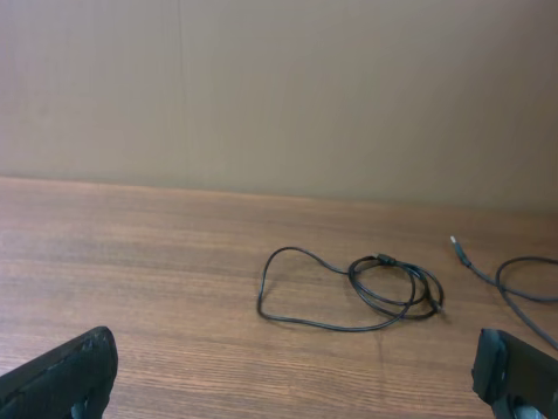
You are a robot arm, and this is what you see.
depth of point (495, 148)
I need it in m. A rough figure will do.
It's 0.59 m away.
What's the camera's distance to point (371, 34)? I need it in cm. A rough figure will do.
54 cm from the camera.
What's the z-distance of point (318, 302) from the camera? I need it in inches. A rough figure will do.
15 in or so.
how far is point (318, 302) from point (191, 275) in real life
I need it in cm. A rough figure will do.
I get 15 cm.
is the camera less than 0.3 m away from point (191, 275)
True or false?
false
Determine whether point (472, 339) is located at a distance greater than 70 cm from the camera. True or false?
false
